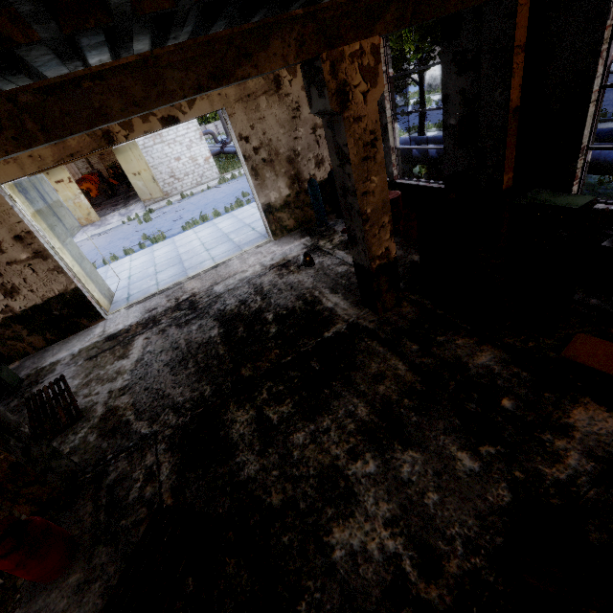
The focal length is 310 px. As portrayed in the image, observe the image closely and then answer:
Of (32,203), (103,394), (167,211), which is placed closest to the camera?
(103,394)

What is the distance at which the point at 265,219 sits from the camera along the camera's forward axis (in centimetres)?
984

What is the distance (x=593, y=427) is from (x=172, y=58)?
5673 millimetres

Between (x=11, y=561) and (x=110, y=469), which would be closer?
(x=11, y=561)

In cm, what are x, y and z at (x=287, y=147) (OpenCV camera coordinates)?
(-56, -478, 919)

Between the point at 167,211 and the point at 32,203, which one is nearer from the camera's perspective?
the point at 32,203

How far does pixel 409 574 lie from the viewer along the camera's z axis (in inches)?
108

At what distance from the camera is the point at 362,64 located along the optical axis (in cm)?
369

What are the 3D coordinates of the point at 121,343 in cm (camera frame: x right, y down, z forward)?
(-458, 91, 758)

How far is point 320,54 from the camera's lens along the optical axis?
11.3ft

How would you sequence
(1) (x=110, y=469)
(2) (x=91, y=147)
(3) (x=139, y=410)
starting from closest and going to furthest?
(1) (x=110, y=469), (3) (x=139, y=410), (2) (x=91, y=147)

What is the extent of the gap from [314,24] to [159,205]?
75.1 ft

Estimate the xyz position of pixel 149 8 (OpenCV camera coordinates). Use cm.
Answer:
(-126, -239, 246)

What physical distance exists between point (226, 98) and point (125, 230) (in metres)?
14.3

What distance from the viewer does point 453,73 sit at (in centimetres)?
568

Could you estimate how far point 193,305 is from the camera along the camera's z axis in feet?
26.7

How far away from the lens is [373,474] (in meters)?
3.51

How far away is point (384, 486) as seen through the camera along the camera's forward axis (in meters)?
3.38

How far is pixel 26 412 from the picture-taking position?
637 centimetres

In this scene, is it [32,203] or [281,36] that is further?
[32,203]

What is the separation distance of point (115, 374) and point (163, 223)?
13263 mm

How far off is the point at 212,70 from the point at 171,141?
2448 cm

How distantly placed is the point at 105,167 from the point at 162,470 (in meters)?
79.3
